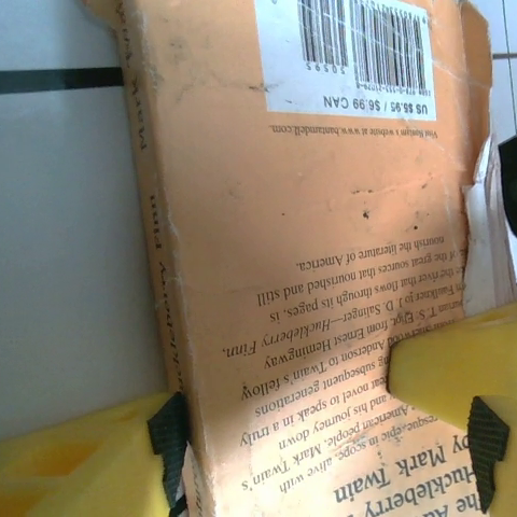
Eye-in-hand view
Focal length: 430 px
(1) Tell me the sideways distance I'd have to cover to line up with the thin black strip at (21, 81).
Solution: It's 0.06 meters to the left.
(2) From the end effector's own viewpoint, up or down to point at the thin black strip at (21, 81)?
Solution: It's up.
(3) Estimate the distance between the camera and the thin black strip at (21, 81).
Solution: About 0.08 meters from the camera.
